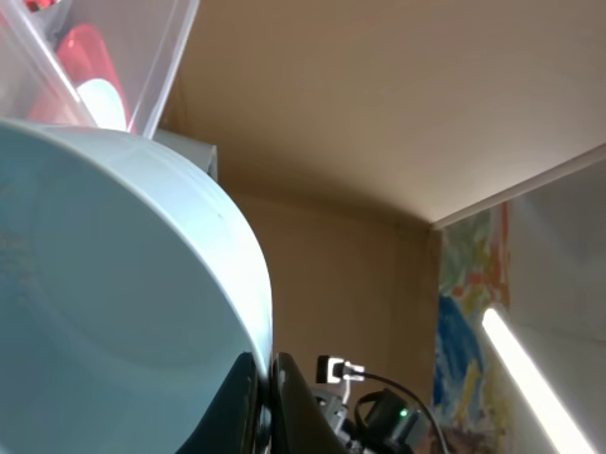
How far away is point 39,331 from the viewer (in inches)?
5.44

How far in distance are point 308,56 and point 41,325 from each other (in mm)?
598

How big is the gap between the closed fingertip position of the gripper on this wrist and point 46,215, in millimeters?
89

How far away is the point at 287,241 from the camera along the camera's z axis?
1.206 meters

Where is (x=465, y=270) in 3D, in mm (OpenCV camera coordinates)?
(473, 128, 1245)

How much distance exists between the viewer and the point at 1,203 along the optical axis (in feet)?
0.382

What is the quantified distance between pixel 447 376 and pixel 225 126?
966 millimetres

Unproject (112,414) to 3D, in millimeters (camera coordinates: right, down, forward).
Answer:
(-66, 65, 135)

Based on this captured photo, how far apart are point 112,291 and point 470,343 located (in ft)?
4.207

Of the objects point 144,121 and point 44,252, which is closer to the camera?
point 44,252

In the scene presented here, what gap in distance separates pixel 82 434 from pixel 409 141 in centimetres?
79.2

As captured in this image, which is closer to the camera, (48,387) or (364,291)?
(48,387)

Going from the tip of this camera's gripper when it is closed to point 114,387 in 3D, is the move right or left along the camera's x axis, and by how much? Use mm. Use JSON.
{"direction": "left", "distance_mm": 59}

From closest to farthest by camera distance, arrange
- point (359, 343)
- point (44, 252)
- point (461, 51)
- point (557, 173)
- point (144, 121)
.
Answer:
point (44, 252), point (144, 121), point (461, 51), point (557, 173), point (359, 343)

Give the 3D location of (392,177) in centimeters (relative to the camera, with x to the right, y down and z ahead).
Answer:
(20.4, -11.6, 97.4)

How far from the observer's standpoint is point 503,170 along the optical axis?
888 mm

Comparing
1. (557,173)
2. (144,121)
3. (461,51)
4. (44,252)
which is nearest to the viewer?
(44,252)

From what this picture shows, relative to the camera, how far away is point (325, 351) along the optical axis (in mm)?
1175

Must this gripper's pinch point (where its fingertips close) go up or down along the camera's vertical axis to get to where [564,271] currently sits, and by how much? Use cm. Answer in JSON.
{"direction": "down", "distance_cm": 6.7}

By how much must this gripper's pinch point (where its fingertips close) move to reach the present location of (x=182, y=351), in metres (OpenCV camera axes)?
(-0.034, 0.010, 0.047)

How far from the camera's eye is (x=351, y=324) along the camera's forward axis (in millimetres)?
1209

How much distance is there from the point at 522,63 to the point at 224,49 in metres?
0.443

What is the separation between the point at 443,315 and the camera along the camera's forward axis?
1283mm

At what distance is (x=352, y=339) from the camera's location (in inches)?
47.27

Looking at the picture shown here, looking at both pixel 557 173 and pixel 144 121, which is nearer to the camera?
pixel 144 121

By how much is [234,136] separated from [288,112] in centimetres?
16.6

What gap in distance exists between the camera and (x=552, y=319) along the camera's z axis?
0.991 metres
